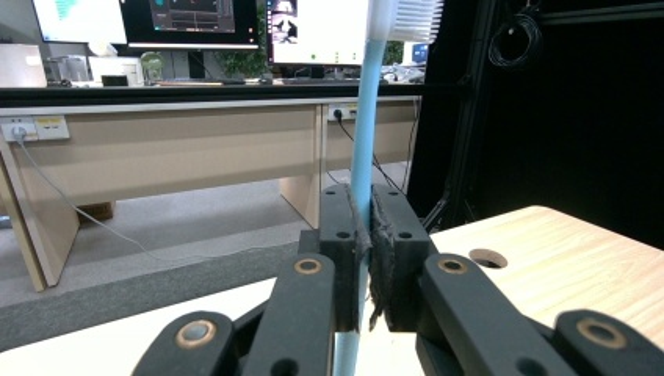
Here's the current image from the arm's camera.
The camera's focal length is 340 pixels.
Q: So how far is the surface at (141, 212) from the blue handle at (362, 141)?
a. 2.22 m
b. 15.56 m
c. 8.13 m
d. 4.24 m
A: a.
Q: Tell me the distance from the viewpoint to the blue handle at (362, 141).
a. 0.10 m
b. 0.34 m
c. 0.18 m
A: a.
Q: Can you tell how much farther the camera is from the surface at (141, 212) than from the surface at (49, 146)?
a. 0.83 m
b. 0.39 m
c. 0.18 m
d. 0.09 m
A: a.
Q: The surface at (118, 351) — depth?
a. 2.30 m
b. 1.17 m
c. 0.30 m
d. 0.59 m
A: c.
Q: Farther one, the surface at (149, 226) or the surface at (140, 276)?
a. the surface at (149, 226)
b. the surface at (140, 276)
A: a.
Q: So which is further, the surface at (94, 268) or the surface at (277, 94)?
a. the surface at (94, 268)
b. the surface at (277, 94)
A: a.
